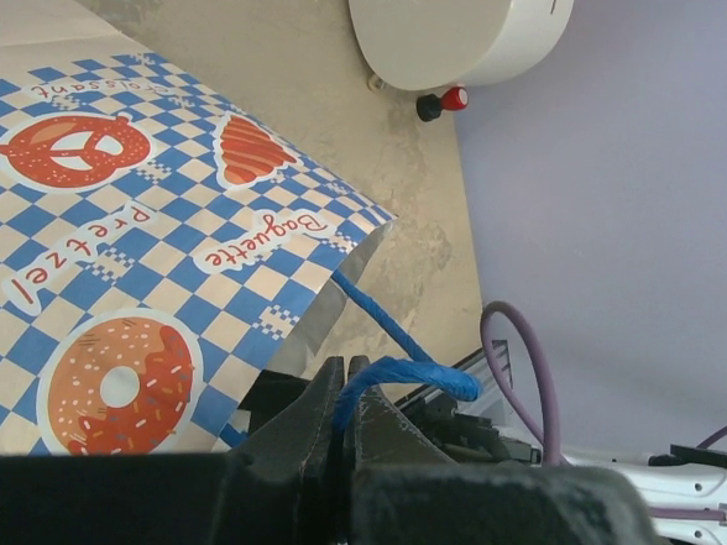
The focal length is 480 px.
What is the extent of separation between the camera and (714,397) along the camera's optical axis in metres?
0.691

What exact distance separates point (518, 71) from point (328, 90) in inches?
10.19

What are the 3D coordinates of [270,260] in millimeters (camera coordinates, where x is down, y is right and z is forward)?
(-4, -34, 175)

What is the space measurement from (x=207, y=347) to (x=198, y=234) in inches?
1.85

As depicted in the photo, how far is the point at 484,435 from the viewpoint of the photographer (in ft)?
1.968

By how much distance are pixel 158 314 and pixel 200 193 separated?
0.059m

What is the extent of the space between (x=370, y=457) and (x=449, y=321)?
793mm

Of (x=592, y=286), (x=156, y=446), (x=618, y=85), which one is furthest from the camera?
(x=592, y=286)

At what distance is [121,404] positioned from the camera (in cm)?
13.2

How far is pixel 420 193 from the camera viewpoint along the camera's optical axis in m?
0.766

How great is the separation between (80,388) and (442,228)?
713 millimetres

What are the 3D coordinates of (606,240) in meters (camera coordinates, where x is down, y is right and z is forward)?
(-0.051, 0.386, 0.752)

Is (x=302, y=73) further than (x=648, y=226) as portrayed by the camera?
No

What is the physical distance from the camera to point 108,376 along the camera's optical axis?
5.35 inches

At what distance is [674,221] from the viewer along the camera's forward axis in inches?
26.86

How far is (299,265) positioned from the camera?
6.94 inches

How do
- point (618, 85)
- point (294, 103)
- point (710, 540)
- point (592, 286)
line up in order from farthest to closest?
point (592, 286), point (618, 85), point (294, 103), point (710, 540)

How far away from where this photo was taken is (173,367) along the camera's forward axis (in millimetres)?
142

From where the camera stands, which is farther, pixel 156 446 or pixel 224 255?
pixel 224 255

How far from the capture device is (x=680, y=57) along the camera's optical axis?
2.101 feet

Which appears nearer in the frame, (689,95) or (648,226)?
(689,95)

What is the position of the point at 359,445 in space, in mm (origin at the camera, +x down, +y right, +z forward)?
(28, -1, 78)
